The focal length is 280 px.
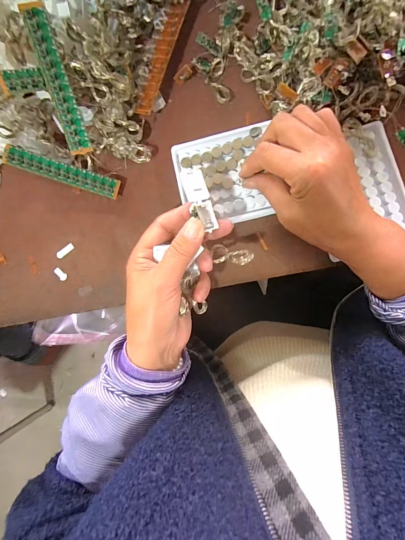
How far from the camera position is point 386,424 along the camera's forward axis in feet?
0.65

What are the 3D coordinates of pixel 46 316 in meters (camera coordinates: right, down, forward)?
(-0.191, 0.057, 0.337)

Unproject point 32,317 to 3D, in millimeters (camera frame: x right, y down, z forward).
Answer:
(-208, 58, 338)

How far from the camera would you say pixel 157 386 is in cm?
24.7

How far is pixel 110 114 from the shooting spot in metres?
0.30

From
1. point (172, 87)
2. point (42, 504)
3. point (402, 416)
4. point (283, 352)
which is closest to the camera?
point (402, 416)

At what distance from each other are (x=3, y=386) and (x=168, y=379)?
4.204 ft

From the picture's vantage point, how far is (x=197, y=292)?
10.31 inches

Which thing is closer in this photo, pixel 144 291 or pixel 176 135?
pixel 144 291

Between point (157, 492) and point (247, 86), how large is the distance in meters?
0.40

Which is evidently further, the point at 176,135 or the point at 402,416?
the point at 176,135

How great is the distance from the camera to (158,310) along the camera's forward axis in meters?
0.23

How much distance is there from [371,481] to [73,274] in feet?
1.10

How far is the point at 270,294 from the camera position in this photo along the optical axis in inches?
21.20

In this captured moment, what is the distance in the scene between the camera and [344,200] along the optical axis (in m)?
0.23

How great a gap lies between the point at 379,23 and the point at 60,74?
0.997 ft

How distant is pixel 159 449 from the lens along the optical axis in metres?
0.21

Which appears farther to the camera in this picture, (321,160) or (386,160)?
(386,160)

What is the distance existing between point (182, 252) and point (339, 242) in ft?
0.46

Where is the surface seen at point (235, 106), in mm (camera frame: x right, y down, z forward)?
(38, -189, 323)

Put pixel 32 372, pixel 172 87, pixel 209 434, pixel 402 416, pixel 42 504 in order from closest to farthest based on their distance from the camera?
1. pixel 402 416
2. pixel 209 434
3. pixel 42 504
4. pixel 172 87
5. pixel 32 372

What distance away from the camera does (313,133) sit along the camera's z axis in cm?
23.3

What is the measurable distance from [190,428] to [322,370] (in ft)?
0.50
